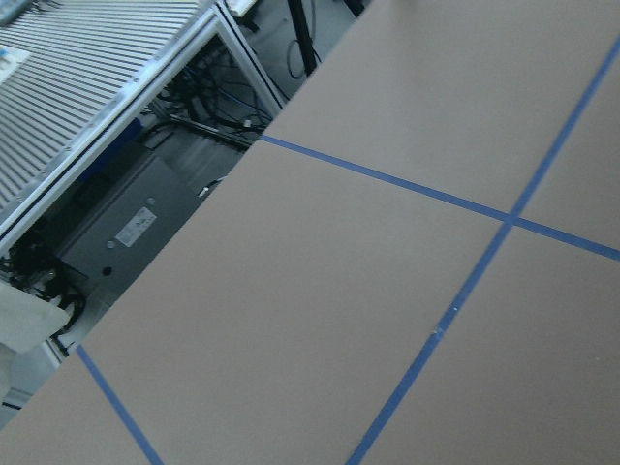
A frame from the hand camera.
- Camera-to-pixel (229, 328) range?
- ~0.511 m.
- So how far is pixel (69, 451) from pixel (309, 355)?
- ~0.305 m.
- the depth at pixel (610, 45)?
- ~0.508 m.
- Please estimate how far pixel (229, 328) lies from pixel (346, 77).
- ~0.414 m.
